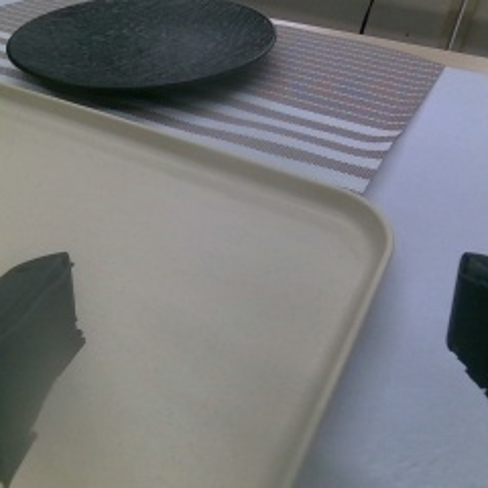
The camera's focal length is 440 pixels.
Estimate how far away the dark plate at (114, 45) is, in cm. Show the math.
True size ≈ 19.8 cm
Opposite edges: (7, 44), (271, 44)
Apparent size = 271 - 7 = 264 px
Distance from the camera = focal length × true size / apparent size = 440 × 19.8 / 264 = 33.0 cm
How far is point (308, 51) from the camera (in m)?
0.357
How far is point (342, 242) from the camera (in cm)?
19.6
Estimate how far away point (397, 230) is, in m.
0.207
